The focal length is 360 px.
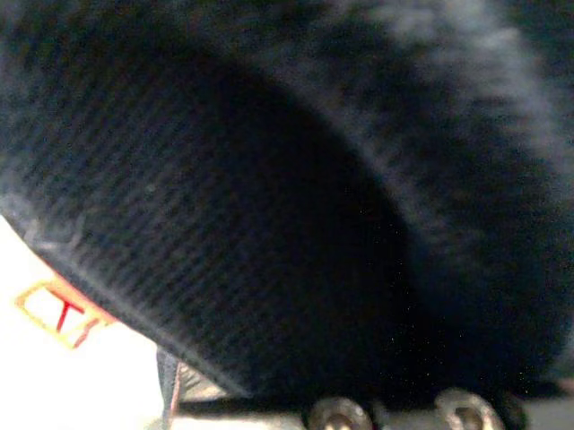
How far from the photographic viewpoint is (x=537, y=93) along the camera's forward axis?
61mm

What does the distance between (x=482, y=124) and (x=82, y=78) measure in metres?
0.070

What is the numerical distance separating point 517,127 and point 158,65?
0.062 metres

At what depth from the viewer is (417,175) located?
2.57 inches

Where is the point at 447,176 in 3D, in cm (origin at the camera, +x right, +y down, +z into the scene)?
(2.9, -0.6, 6.5)

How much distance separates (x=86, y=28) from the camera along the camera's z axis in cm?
6.1

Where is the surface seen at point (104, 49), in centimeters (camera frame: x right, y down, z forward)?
(-3.1, -2.8, 6.2)

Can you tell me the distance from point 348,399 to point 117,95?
0.070m

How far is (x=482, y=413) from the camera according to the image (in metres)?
0.064

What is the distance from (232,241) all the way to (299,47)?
3.5cm

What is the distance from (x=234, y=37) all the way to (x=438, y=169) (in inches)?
1.63

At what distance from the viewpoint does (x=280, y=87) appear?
62 mm

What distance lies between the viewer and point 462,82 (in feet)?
0.190

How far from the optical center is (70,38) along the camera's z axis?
0.062 meters

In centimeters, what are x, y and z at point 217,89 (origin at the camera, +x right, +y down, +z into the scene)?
(-1.2, -2.1, 6.4)

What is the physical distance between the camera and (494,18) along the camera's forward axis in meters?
0.057

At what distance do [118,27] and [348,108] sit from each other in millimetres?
41

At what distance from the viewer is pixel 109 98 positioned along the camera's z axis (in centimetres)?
6.5
